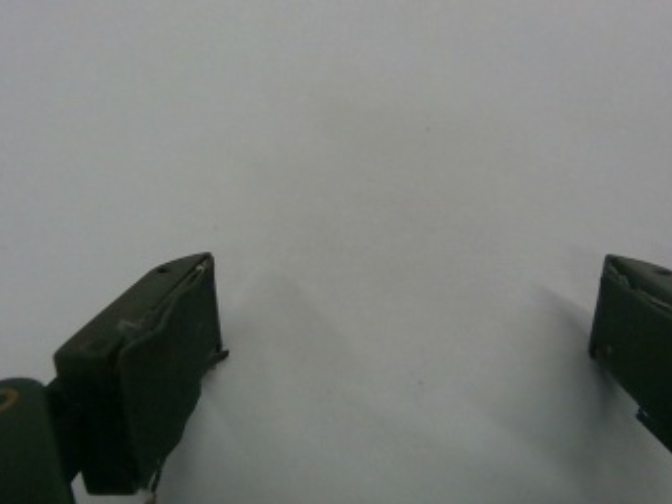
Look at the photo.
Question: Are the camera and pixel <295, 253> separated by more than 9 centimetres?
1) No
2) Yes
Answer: 2

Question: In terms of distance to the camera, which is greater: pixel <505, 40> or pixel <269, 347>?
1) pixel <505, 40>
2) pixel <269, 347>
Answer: 1

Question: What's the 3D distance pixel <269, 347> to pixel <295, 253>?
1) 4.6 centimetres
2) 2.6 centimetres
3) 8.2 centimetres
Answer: 2

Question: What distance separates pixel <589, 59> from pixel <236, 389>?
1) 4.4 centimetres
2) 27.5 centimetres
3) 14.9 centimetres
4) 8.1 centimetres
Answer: 3

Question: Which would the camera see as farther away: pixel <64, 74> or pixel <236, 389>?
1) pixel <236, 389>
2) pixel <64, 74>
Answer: 2

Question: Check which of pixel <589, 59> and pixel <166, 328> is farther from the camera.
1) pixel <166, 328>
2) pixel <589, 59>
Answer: 2

